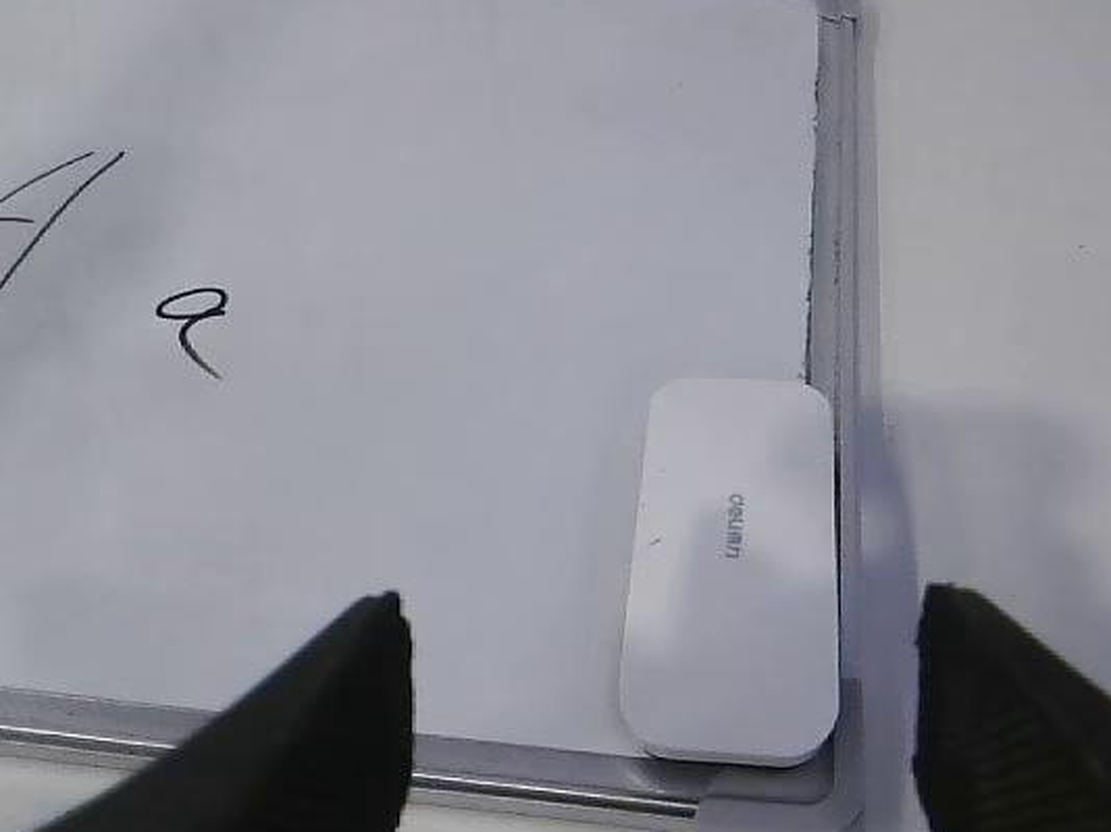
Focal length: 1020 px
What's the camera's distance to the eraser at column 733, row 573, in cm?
~30.3 cm.
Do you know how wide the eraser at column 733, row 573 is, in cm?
~6.1 cm.
